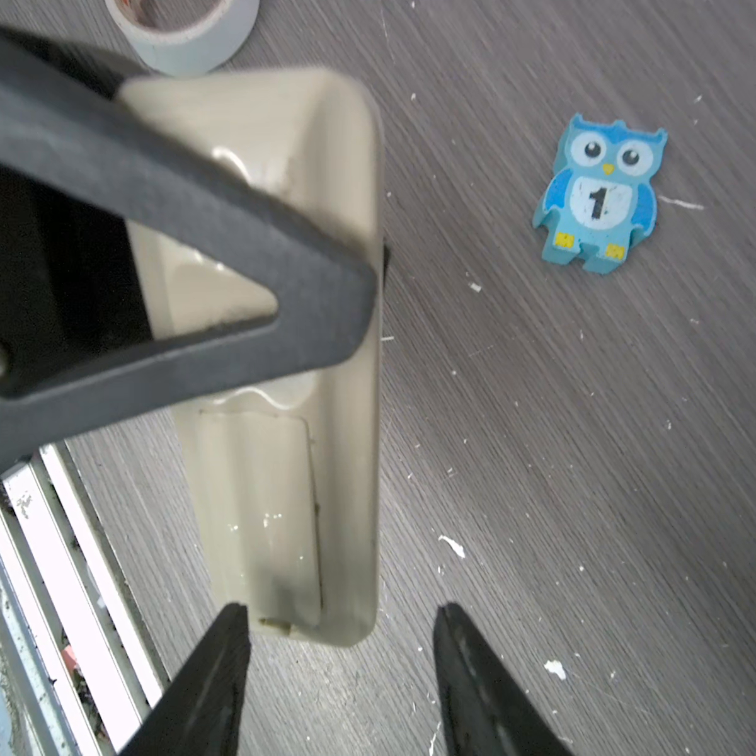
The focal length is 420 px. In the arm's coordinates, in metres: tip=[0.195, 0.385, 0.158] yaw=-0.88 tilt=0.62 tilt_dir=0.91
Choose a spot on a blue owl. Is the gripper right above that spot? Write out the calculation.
Blue owl: at (595, 211)
Spot straight below the gripper: (345, 606)
Error right in the image ≈ 0.115 m
Error up in the image ≈ 0.147 m
Image right, in the arm's axes = (cos(yaw), sin(yaw)) = (cos(-0.88), sin(-0.88)) = (0.637, -0.771)
Image up, in the arm's axes = (-sin(yaw), cos(yaw)) = (0.771, 0.637)
Move = error right × image right + error up × image up = 0.115 × (0.637, -0.771) + 0.147 × (0.771, 0.637) = (0.187, 0.005) m
Target = tip + move = (0.195, 0.385) + (0.187, 0.005) = (0.382, 0.390) m
Distance to move = √(0.187² + 0.005²) = 0.187 m
Lined up (within 0.02 m)? 0.187 ≥ 0.02, so no
